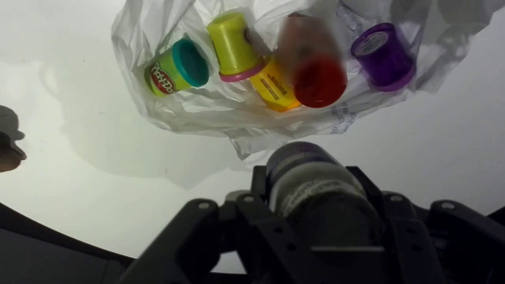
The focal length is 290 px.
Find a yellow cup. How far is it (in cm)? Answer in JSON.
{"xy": [273, 85], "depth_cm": 30.6}
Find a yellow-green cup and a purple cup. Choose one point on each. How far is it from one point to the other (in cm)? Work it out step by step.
Yellow-green cup: pixel (233, 47), depth ≈ 27.4 cm
Purple cup: pixel (384, 57), depth ≈ 29.7 cm
Offset in the image plane ≈ 15.3 cm
Depth offset = 29.7 − 27.4 = 2.3 cm
Total distance = √(offset in the image plane² + depth offset²) = √(15.3² + 2.3²) = 15.5 cm
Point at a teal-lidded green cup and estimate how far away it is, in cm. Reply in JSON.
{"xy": [174, 69], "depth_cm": 28.6}
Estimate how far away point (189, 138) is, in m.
0.417
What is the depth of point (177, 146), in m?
0.428
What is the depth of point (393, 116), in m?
0.407
